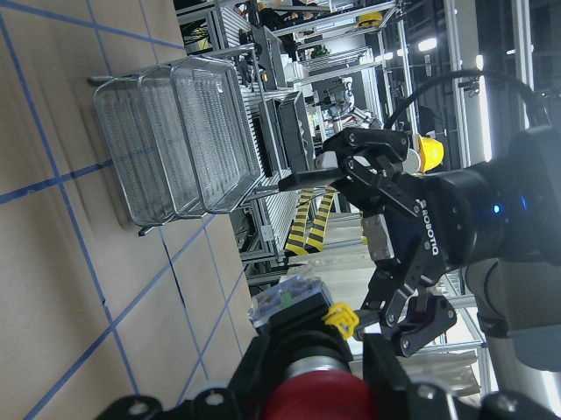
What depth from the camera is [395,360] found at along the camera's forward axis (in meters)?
0.134

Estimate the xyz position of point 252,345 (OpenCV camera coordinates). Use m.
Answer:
(-0.012, 0.050, 0.149)

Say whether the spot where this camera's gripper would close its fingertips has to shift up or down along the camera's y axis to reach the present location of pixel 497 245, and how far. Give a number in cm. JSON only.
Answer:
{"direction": "up", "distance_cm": 3.3}

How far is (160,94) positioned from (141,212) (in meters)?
0.216

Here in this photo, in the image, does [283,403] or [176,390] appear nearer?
[283,403]

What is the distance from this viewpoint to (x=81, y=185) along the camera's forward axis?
0.633 metres

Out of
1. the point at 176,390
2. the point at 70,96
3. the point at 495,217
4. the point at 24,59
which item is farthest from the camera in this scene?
the point at 176,390

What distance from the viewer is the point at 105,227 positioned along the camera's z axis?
67.6 centimetres

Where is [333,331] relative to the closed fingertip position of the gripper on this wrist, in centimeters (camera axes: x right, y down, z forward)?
(0.8, -0.9, 0.4)

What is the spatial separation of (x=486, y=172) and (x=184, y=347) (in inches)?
29.76

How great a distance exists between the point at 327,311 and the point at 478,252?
166 mm

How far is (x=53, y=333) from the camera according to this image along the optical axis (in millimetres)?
525

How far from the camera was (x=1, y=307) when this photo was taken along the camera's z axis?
45.6 cm

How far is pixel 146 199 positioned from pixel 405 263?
0.572 meters

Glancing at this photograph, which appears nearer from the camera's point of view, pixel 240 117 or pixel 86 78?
pixel 86 78

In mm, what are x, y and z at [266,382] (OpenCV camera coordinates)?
(-6, 60, 140)

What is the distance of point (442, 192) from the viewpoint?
29.3 cm

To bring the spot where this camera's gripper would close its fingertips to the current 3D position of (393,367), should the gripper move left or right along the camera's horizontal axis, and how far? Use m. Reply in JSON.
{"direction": "right", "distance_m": 0.023}

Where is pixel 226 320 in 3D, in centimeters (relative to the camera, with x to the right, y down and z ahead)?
(-16.3, 31.6, 114.7)

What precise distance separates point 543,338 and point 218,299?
0.916 metres

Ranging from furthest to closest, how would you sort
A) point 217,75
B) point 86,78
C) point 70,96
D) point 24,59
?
point 217,75
point 86,78
point 70,96
point 24,59

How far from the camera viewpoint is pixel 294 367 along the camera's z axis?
0.133 metres

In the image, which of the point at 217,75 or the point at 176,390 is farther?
the point at 217,75

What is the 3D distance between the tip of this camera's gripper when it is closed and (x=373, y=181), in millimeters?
152

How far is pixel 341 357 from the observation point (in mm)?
147

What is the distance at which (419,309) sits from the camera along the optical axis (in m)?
0.294

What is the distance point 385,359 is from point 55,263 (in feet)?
1.780
